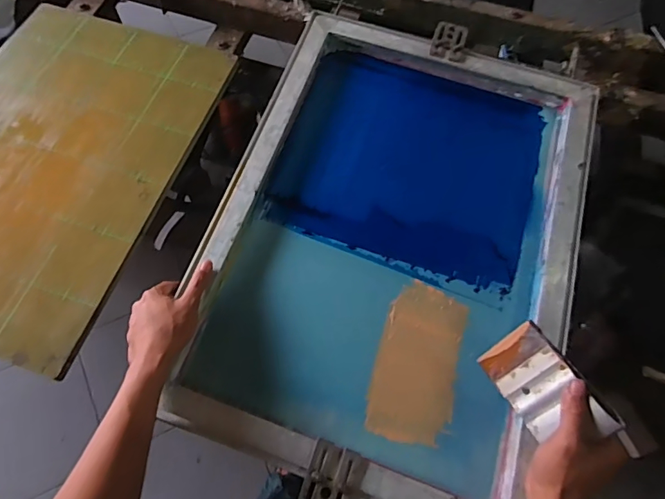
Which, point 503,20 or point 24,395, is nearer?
point 503,20

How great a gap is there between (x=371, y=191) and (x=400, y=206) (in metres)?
0.048

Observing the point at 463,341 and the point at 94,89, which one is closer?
the point at 463,341

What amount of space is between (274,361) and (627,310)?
1273 mm

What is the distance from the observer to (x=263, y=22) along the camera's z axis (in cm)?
84.0

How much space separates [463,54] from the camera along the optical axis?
2.562 ft

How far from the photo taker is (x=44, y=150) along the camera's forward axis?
690 mm

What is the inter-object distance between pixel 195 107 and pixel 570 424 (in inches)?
26.97

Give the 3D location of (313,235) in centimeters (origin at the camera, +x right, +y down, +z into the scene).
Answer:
(-2.9, -2.0, 65.3)

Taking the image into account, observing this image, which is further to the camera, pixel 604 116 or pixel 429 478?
pixel 604 116

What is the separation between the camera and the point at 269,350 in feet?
1.947

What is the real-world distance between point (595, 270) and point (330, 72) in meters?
1.161

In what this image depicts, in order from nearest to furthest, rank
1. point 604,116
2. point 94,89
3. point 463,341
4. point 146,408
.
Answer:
point 146,408
point 463,341
point 94,89
point 604,116

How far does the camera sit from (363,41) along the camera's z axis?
769 mm

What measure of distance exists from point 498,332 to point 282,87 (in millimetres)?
483

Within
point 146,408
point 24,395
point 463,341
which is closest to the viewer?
point 146,408

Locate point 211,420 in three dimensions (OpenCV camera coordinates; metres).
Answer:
(-0.143, 0.199, 0.533)

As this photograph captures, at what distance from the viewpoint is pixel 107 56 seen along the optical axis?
0.794m

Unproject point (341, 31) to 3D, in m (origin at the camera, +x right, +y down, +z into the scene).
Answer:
(0.013, -0.369, 0.770)

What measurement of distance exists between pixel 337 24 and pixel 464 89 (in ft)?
0.783

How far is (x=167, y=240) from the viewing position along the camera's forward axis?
1443 millimetres

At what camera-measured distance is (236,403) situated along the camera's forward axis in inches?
22.12

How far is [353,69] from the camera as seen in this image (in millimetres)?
781
